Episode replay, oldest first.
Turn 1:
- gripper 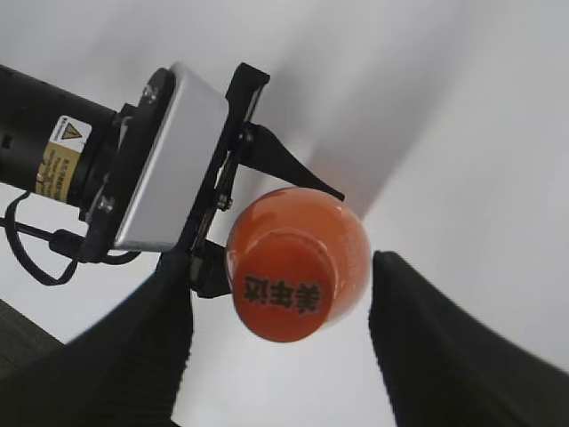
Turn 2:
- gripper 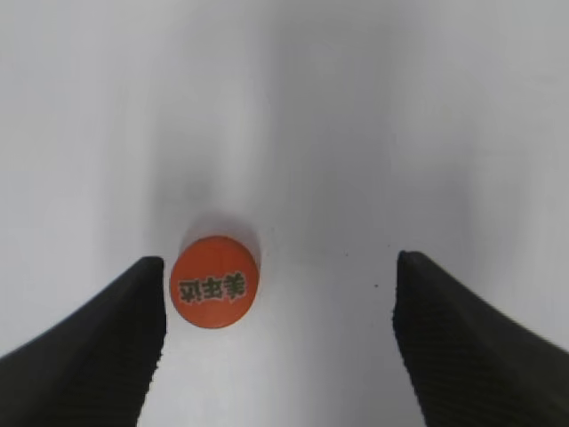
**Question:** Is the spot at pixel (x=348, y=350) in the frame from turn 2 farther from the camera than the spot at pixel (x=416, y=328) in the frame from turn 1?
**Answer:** Yep.

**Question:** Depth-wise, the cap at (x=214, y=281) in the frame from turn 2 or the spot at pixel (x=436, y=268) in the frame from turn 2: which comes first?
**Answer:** The spot at pixel (x=436, y=268) in the frame from turn 2.

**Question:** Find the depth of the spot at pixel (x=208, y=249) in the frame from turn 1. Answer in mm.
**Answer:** Roughly 255 mm.

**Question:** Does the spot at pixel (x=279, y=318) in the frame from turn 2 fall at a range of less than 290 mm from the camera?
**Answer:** Yep.

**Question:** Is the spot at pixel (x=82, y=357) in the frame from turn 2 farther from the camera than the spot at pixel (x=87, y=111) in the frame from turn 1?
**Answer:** Nope.

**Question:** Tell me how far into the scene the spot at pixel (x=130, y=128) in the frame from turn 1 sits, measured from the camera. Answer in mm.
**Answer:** Roughly 161 mm.

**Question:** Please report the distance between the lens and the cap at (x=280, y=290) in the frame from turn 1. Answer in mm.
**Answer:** Roughly 119 mm.

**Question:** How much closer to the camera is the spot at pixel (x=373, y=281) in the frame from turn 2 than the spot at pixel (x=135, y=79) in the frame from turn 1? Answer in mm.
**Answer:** 221 mm.

